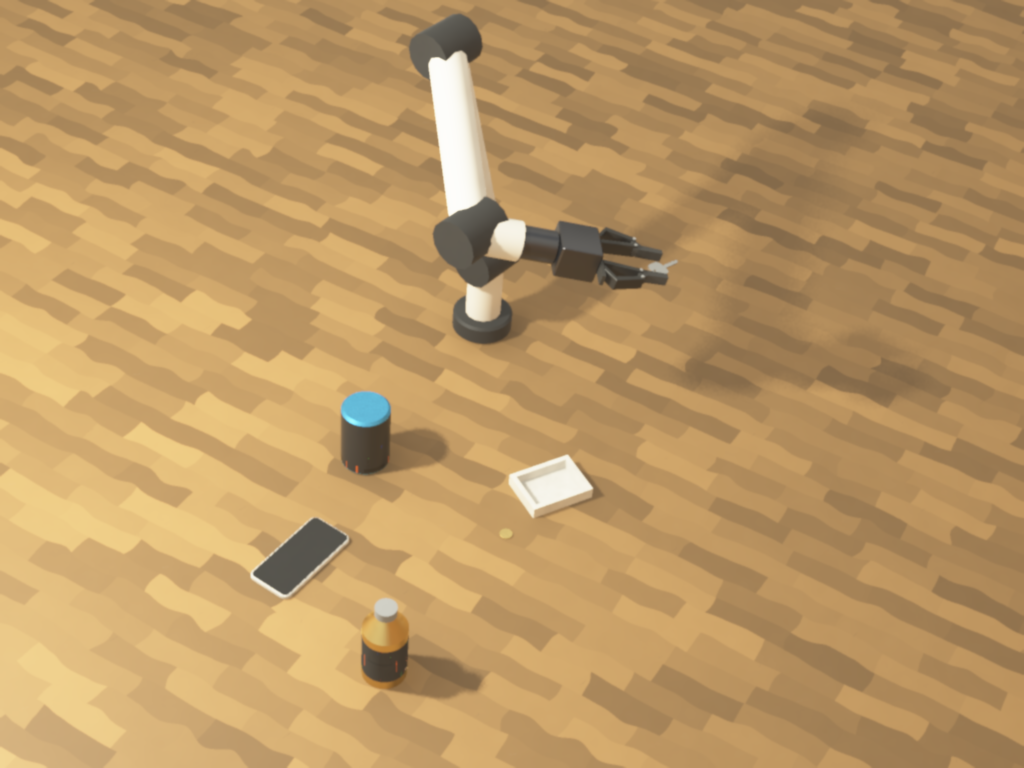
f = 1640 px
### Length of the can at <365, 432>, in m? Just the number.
0.12

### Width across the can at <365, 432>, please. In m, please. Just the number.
0.07

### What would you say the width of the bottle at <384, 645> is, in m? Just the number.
0.06

